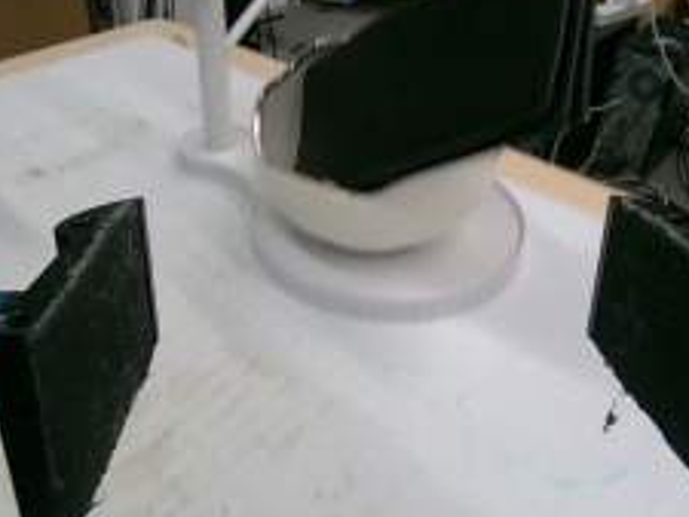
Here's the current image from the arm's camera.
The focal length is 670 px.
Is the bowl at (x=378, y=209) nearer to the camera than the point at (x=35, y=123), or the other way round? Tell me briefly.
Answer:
Looks like the bowl at (x=378, y=209).
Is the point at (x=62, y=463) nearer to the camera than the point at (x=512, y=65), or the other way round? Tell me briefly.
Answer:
Looks like the point at (x=62, y=463).
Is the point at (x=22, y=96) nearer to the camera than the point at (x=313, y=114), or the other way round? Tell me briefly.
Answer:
Looks like the point at (x=313, y=114).
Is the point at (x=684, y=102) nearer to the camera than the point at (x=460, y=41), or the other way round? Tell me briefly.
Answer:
Looks like the point at (x=460, y=41).
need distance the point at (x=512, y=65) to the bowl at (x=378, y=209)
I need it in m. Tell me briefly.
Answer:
approx 0.098 m
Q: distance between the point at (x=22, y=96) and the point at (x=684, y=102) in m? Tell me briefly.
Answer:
Approximately 1.610 m.
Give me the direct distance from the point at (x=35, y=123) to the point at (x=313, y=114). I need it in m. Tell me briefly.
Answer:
Approximately 0.279 m.
